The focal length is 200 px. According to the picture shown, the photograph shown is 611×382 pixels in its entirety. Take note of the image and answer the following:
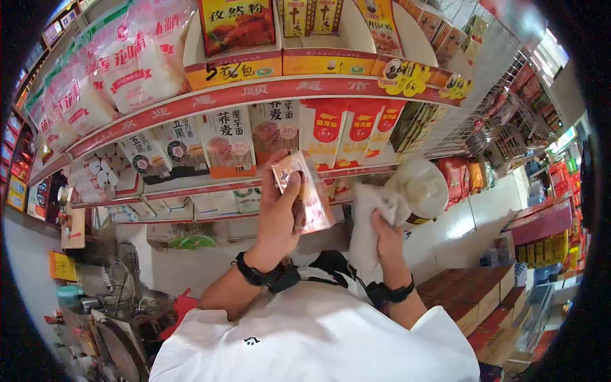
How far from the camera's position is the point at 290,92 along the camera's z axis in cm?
26.0

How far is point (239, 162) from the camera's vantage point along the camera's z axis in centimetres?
52.1

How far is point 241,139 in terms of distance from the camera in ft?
1.56

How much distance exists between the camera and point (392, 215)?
12.11 inches

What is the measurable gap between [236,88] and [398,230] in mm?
343

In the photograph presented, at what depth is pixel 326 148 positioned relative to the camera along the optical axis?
48.0 cm

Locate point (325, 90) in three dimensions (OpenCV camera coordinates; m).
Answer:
(0.039, -0.140, 0.263)

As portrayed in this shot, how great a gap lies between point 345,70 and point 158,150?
530 mm

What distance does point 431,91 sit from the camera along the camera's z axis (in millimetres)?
265

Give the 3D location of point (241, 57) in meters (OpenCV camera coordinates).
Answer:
(-0.067, -0.150, 0.186)

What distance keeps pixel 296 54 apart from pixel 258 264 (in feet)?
1.00

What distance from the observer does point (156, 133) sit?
0.42m

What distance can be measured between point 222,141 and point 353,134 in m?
0.34

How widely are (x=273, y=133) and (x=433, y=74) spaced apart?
0.41m

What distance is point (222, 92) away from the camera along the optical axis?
0.755ft

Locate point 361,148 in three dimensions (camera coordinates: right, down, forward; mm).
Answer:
(170, -101, 509)

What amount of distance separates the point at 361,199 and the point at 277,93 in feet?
0.69

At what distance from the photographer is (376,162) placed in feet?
1.99
